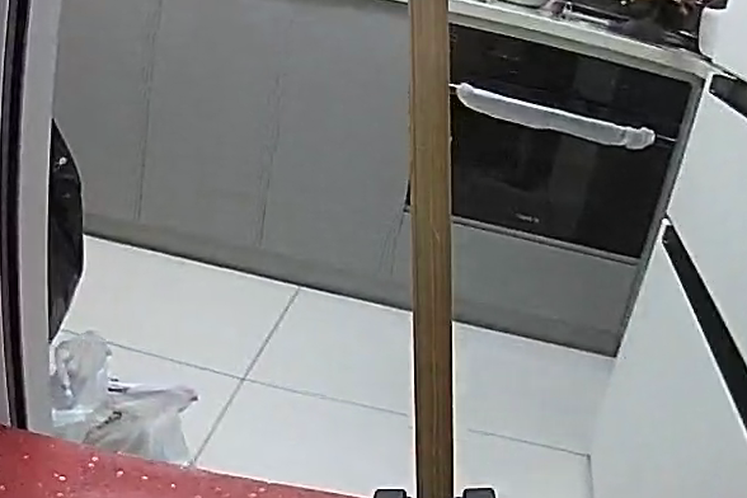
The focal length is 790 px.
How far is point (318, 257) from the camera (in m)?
1.96
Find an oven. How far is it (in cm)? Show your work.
Pixel: (565, 144)
Opposite edges: (533, 237), (574, 51)
Size in the image = sqrt((574 - 533)^2 + (237 - 51)^2) = 190 px
Real size ≈ 45.5 cm
Depth = focal length * real size / size in the image = 790 * 45.5 / 190 = 189.2 cm
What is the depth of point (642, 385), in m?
1.25
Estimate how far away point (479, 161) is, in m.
1.81
